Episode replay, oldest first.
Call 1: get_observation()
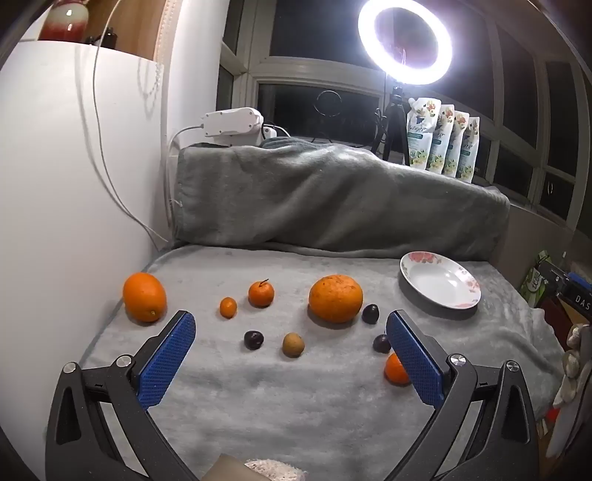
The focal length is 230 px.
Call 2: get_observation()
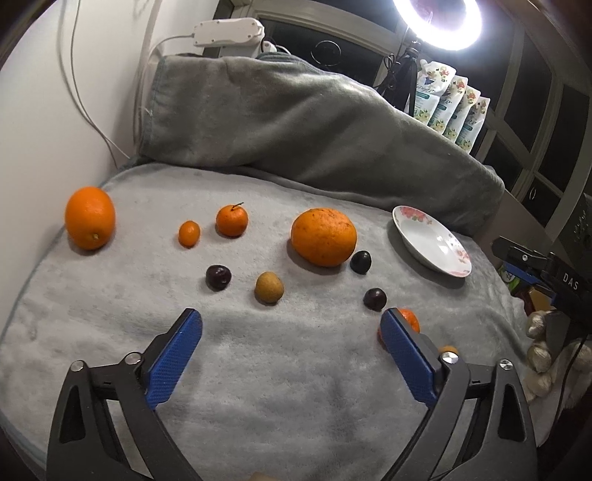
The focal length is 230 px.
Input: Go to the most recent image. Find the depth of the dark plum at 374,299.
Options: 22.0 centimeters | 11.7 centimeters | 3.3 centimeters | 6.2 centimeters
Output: 22.0 centimeters
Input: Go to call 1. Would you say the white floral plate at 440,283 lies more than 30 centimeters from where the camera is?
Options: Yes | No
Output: Yes
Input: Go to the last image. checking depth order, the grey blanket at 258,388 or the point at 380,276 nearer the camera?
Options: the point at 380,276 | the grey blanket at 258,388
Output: the grey blanket at 258,388
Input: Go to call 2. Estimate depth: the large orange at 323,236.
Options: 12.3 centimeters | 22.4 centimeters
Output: 22.4 centimeters
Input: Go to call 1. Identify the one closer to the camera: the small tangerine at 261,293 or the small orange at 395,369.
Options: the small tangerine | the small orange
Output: the small orange
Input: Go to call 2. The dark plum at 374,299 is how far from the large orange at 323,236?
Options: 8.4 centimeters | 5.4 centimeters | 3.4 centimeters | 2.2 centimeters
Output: 8.4 centimeters
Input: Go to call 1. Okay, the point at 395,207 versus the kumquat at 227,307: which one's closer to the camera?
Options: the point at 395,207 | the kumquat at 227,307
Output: the kumquat at 227,307
